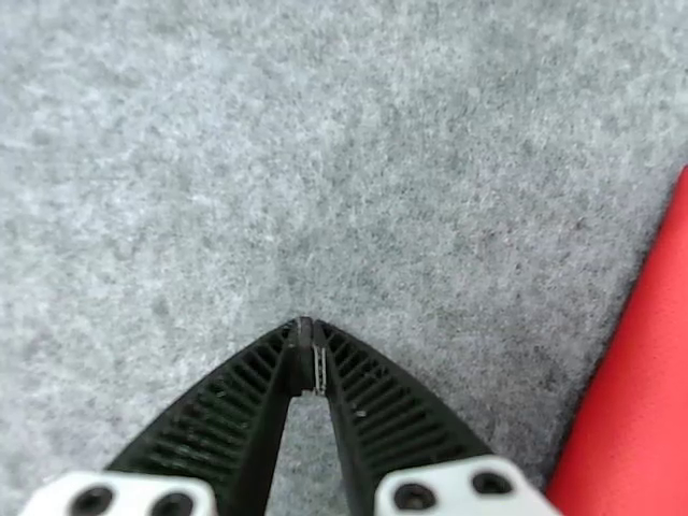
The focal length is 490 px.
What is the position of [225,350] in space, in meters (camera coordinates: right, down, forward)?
(-0.027, 0.025, 0.125)

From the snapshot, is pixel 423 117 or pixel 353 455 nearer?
pixel 353 455

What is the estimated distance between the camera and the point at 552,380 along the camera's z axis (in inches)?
5.38

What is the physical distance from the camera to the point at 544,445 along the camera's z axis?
0.139m

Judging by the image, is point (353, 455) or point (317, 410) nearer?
point (353, 455)

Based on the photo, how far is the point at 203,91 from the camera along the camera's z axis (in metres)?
0.118

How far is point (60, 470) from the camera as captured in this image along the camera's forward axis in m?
0.122

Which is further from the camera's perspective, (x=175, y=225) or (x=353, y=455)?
(x=175, y=225)

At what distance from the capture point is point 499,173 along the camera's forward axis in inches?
5.10

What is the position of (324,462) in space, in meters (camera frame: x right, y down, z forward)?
(-0.002, 0.057, 0.132)

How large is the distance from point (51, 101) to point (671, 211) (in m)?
0.160

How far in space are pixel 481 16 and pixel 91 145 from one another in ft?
0.332

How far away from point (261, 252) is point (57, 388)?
60mm

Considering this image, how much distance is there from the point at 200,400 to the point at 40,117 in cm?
7.7

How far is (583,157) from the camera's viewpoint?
0.132m

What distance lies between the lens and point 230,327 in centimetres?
12.5

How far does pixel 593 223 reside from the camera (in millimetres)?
134

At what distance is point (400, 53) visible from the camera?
123mm

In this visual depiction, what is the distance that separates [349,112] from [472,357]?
0.238 feet

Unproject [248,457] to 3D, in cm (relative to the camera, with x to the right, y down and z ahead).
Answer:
(-1.4, 3.4, 8.1)

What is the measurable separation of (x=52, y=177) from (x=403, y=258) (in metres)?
0.088
